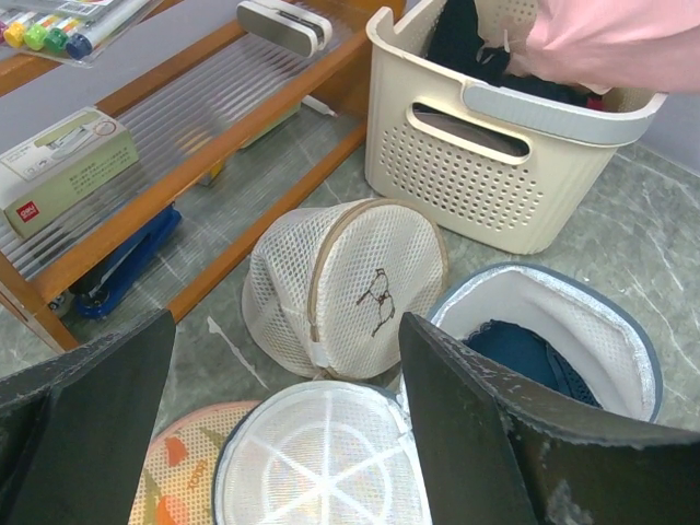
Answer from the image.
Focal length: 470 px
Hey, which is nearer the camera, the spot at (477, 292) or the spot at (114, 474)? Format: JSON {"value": "spot at (114, 474)"}
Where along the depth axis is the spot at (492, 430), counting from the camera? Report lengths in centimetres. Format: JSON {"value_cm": 7.9}
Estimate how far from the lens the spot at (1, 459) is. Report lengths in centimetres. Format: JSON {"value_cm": 6.2}
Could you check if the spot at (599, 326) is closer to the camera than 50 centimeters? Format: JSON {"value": true}
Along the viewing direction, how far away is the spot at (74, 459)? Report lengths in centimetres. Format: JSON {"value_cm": 8.2}
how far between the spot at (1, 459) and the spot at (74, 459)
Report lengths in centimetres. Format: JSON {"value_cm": 2.2}
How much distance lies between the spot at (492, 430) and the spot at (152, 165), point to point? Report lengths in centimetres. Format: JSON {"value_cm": 37.2}
